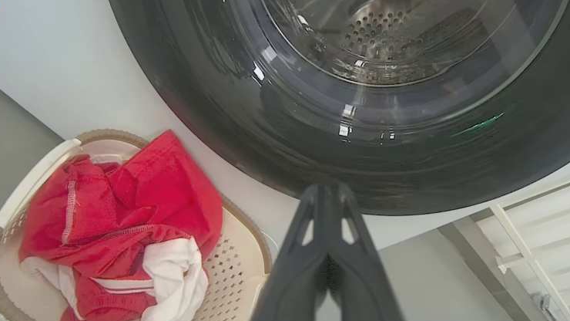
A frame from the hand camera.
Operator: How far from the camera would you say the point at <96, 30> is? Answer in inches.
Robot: 16.6 inches
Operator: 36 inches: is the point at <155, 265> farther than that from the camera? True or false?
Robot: false
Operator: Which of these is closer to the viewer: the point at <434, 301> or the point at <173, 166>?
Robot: the point at <173, 166>
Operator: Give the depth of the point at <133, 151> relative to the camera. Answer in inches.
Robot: 18.9 inches
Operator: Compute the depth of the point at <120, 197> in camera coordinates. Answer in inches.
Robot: 18.8 inches
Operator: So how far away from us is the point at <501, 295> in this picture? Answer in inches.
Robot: 66.5 inches
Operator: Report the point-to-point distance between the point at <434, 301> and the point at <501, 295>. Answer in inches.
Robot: 27.7 inches
